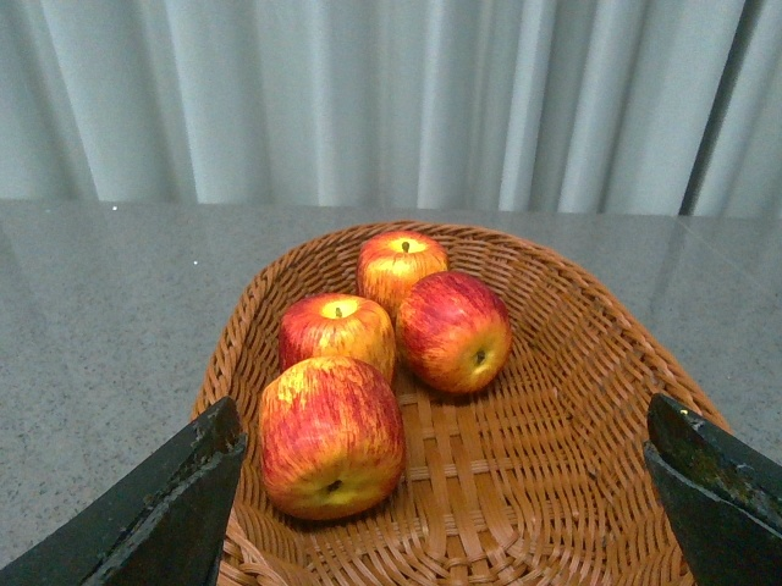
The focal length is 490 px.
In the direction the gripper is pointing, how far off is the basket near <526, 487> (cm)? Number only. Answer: 9.1
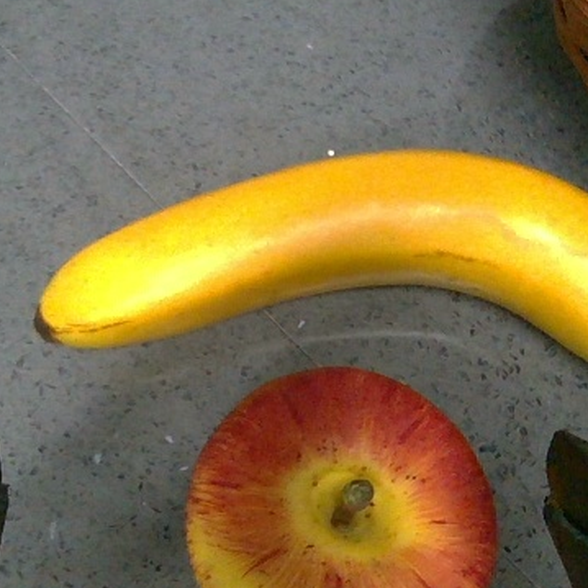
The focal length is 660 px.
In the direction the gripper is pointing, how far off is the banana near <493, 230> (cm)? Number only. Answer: 8.9
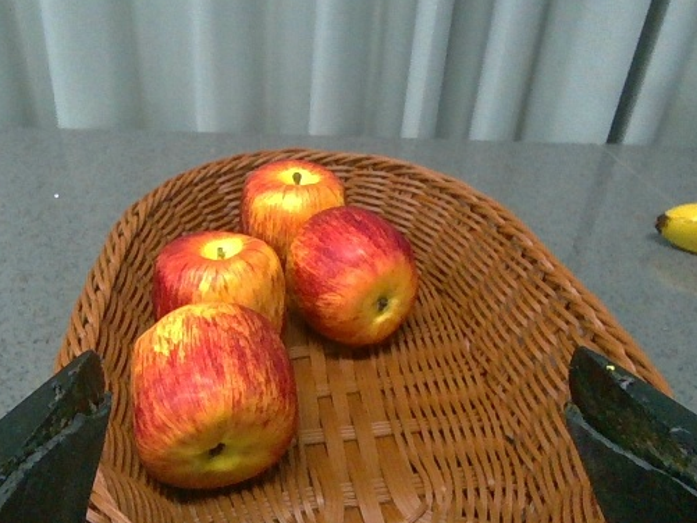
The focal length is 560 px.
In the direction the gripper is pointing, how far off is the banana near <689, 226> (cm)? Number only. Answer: 28.9
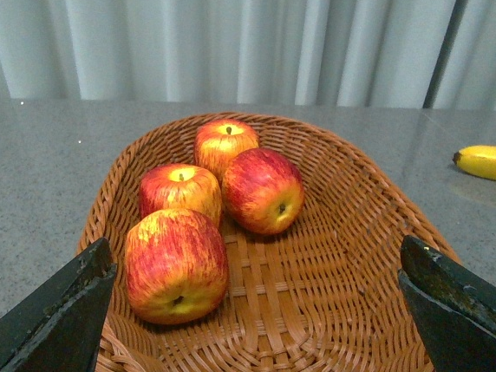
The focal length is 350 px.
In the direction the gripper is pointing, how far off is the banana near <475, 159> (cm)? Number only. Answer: 28.9
